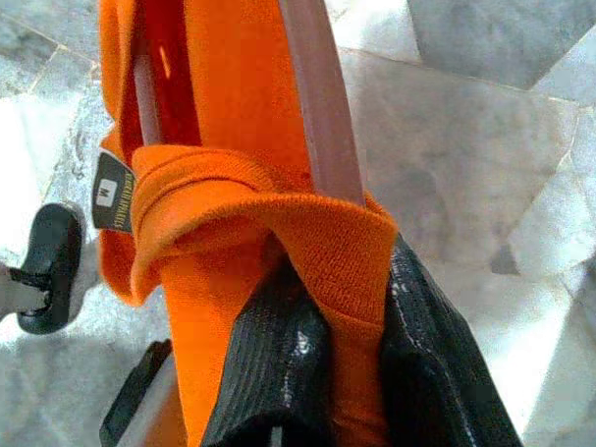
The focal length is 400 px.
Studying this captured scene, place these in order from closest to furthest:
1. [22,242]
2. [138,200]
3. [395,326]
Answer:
[395,326] → [138,200] → [22,242]

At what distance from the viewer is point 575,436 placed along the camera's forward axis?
720 mm

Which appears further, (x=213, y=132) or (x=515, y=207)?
(x=515, y=207)

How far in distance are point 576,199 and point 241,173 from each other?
817 mm

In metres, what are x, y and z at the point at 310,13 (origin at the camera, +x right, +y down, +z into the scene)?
(0.002, -0.039, 0.073)

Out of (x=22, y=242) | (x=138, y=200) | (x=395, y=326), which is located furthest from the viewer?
(x=22, y=242)

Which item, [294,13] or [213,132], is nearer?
[294,13]

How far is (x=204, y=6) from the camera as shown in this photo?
4.20 inches

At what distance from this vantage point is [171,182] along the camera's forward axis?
0.271 feet

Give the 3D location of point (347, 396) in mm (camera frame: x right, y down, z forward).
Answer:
(8, 27, 62)

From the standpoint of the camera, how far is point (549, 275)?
70.8 cm

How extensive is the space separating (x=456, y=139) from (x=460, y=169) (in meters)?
0.053

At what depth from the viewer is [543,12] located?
698mm

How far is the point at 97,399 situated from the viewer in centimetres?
61.8

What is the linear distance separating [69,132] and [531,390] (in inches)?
35.56

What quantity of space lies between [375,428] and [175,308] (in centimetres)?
6.2

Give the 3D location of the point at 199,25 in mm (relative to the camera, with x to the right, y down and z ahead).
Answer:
(-27, -54, 108)

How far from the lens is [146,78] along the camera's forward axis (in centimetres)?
13.7

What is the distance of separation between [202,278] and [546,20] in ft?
2.782

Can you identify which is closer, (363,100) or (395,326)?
(395,326)

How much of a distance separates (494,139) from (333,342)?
0.734m

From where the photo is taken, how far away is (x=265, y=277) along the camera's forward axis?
73 mm

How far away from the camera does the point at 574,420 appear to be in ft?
2.362
